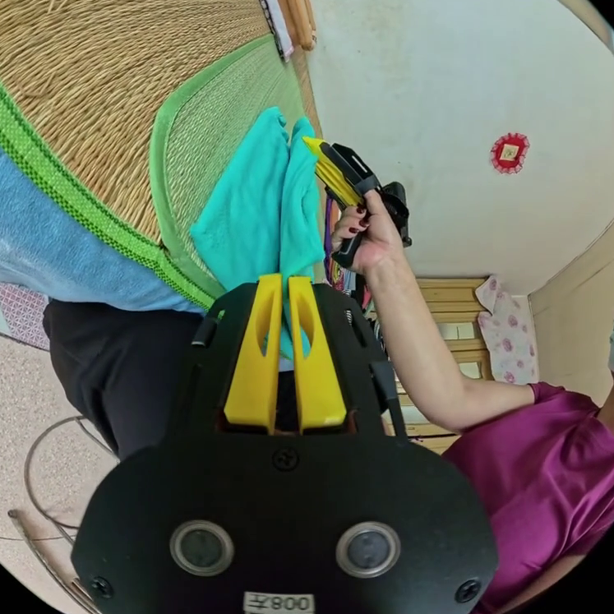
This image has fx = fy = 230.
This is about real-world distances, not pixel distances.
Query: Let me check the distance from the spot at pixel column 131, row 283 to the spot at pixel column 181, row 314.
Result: Roughly 5.3 inches.
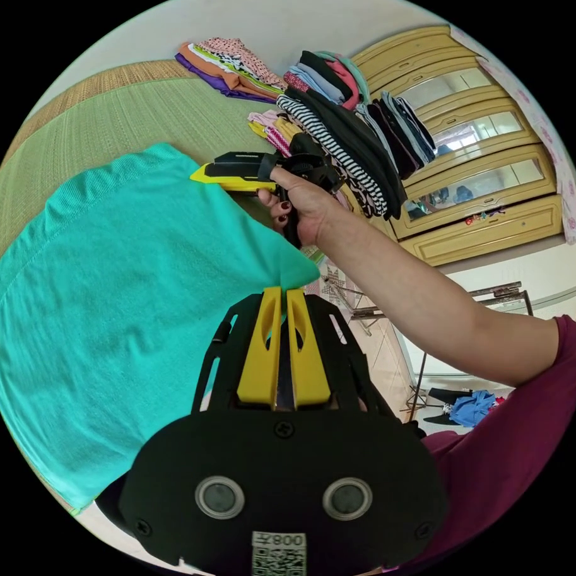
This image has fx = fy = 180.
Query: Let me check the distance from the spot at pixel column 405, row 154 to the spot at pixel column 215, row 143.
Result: Roughly 49.3 inches.
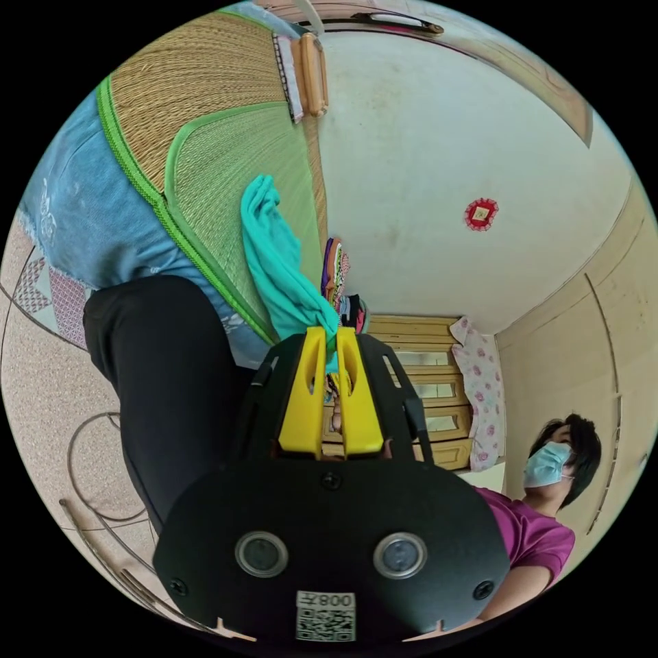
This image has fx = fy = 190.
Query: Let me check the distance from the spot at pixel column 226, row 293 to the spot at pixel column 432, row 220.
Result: Roughly 88.2 inches.
